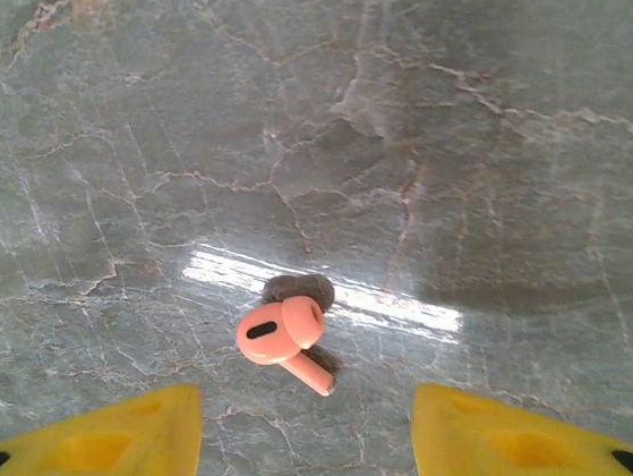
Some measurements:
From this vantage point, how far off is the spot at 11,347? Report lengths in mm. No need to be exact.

156 millimeters

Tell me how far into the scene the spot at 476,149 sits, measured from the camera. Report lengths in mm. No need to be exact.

93 millimeters

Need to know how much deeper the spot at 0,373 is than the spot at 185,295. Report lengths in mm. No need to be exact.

38 millimeters

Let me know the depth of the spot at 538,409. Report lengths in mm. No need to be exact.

115 millimeters

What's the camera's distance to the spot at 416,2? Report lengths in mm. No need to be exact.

84 millimeters

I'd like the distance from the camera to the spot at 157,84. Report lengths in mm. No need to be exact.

103 millimeters

